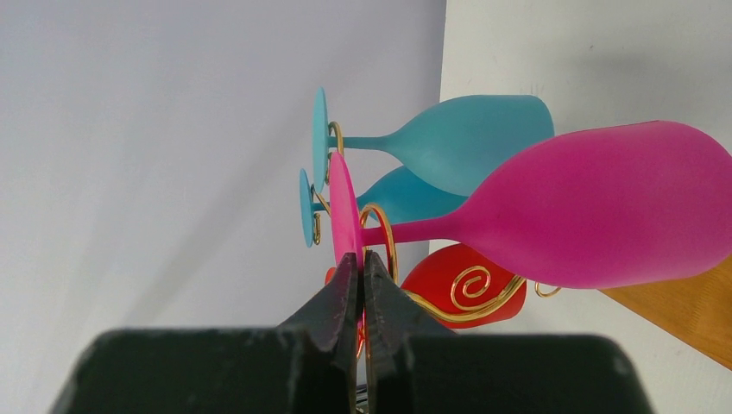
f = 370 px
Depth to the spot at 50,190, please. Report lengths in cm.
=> 63 cm.
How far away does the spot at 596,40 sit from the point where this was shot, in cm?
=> 42 cm.
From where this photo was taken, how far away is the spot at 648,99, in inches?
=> 15 in.
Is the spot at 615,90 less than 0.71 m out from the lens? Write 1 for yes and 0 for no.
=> 1
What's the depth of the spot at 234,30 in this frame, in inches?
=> 25 in.
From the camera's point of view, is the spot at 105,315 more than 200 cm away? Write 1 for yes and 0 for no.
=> 0
